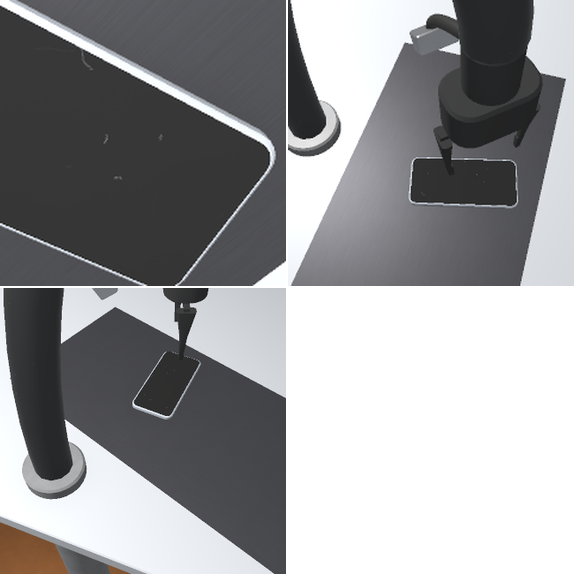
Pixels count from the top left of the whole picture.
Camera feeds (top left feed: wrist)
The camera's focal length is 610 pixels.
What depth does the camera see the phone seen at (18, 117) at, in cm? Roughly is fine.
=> 19 centimetres.
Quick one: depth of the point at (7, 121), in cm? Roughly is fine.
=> 19 centimetres.
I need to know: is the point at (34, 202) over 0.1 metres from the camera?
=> Yes.
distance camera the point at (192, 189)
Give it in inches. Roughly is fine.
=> 8 inches.
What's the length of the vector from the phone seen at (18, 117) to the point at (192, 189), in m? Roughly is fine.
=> 0.06 metres.
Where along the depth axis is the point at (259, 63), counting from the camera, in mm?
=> 203 millimetres.
